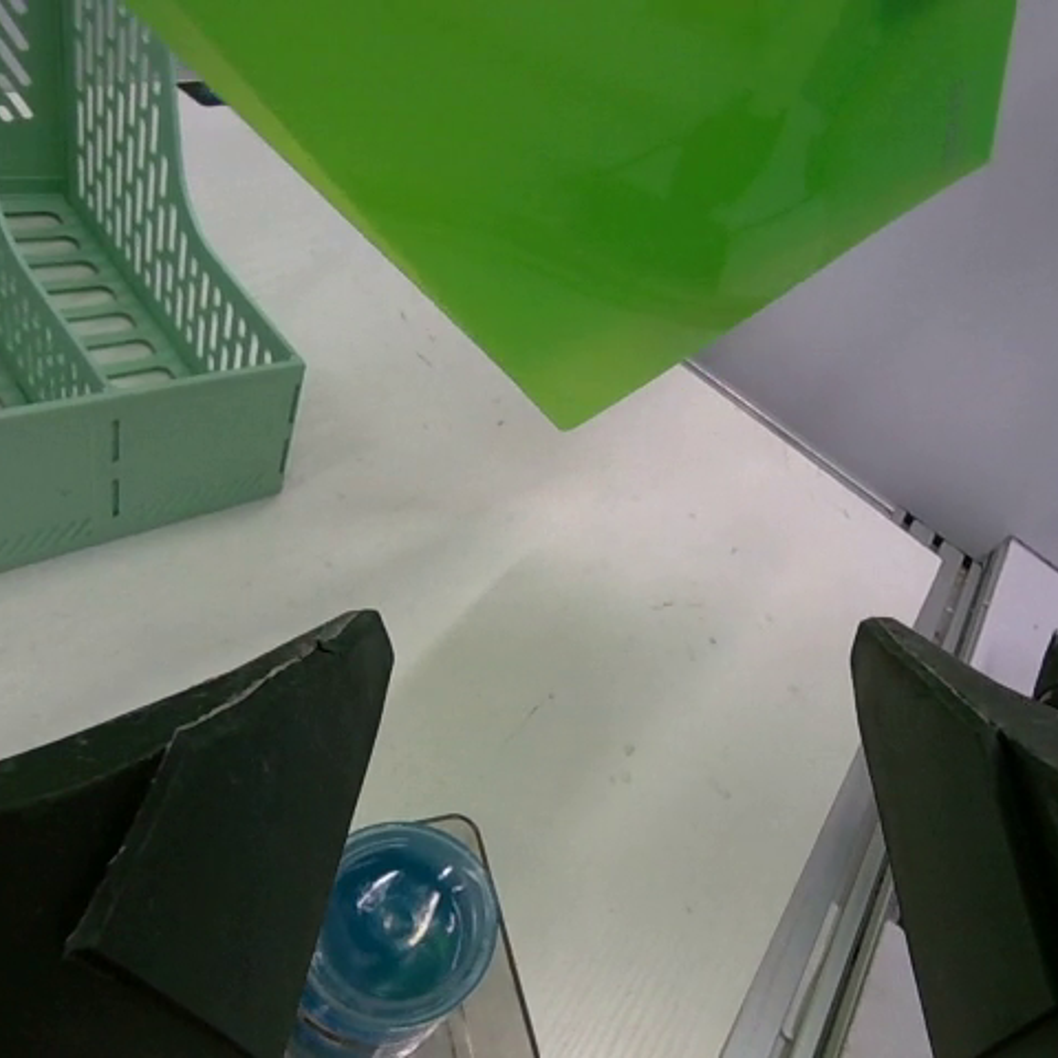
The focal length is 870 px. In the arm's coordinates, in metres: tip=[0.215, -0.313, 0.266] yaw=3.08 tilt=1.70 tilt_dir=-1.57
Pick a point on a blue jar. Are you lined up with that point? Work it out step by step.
Blue jar: pixel (406, 946)
Going straight down, the gripper lands at: (393, 984)
Error right in the image: about 0.001 m
Error up in the image: about 0.011 m
Image right, in the arm's axes = (cos(yaw), sin(yaw)) = (cos(3.08), sin(3.08)) = (-0.998, 0.062)
Image up, in the arm's axes = (-sin(yaw), cos(yaw)) = (-0.062, -0.998)
Move = error right * image right + error up * image up = 0.001 * (-0.998, 0.062) + 0.011 * (-0.062, -0.998) = (-0.002, -0.011) m
New position = tip + move = (0.215, -0.313) + (-0.002, -0.011) = (0.213, -0.324) m
Distance to move = sqrt((-0.002)^2 + (-0.011)^2) = 0.011 m
Lined up (within 0.02 m)? 0.011 < 0.02, so yes
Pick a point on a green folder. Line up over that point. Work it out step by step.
Green folder: pixel (602, 177)
Going straight down, the gripper lands at: (393, 984)
Error right in the image: about -0.012 m (measured parallel to the ground, though from here the point appears right of the landing spot)
Error up in the image: about 0.203 m
Image right, in the arm's axes = (cos(yaw), sin(yaw)) = (cos(3.08), sin(3.08)) = (-0.998, 0.062)
Image up, in the arm's axes = (-sin(yaw), cos(yaw)) = (-0.062, -0.998)
Move = error right * image right + error up * image up = -0.012 * (-0.998, 0.062) + 0.203 * (-0.062, -0.998) = (-0.001, -0.203) m
New position = tip + move = (0.215, -0.313) + (-0.001, -0.203) = (0.214, -0.516) m
Distance to move = sqrt((-0.001)^2 + (-0.203)^2) = 0.203 m
Lined up to begin with (within 0.02 m)? 0.203 >= 0.02, so no
